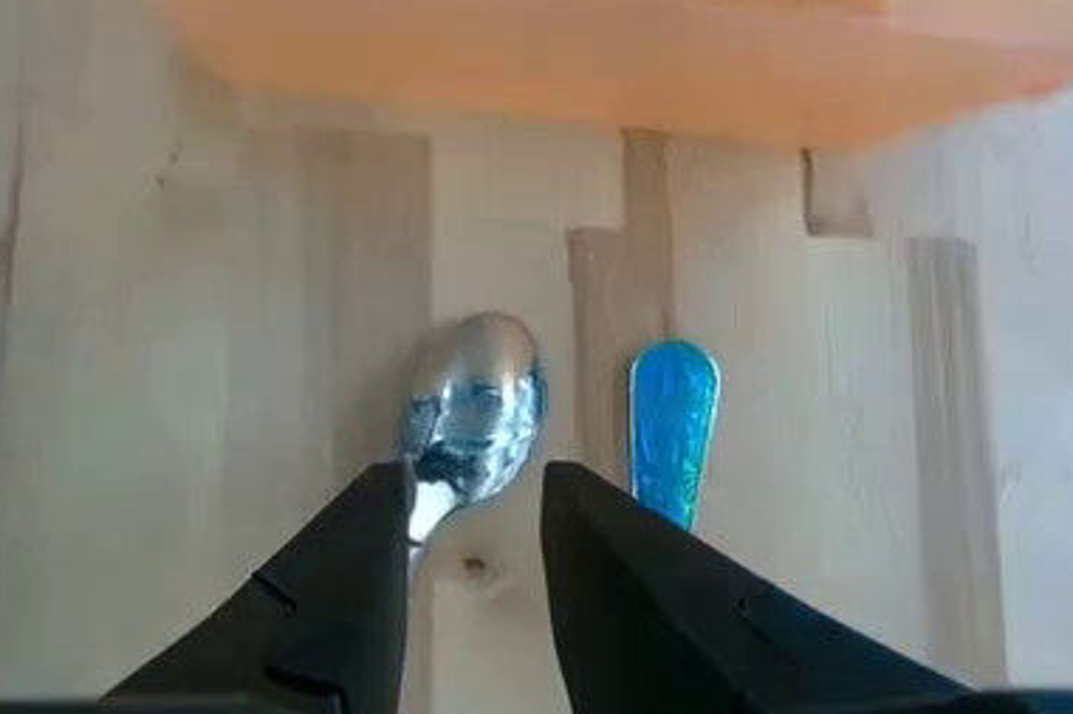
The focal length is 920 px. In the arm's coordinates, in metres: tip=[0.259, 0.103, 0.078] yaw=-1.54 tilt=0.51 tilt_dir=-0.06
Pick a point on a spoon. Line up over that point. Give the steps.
Spoon: at (472, 421)
Where the gripper would land: (441, 503)
Error right in the picture ≈ 0.008 m
Error up in the picture ≈ 0.018 m
Picture right, in the arm's axes = (cos(yaw), sin(yaw)) = (cos(-1.54), sin(-1.54)) = (0.031, -1.000)
Picture up, in the arm's axes = (-sin(yaw), cos(yaw)) = (1.000, 0.031)
Move = error right · picture right + error up · picture up = 0.008 · (0.031, -1.000) + 0.018 · (1.000, 0.031) = (0.018, -0.007) m
New position = tip + move = (0.259, 0.103) + (0.018, -0.007) = (0.277, 0.096) m
Length of the move = √(0.018² + (-0.007)²) = 0.019 m
Lined up before moving (within 0.02 m)? 0.019 < 0.02, so yes
